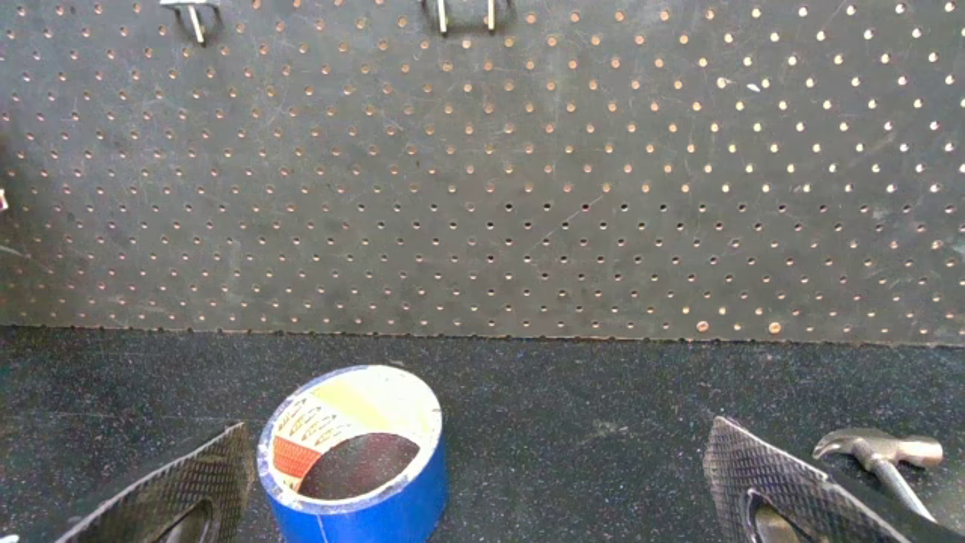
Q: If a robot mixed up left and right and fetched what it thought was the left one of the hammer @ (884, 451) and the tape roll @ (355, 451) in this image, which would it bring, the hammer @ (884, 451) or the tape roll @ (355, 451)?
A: The hammer.
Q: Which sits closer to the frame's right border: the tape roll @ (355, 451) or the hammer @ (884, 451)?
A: The hammer.
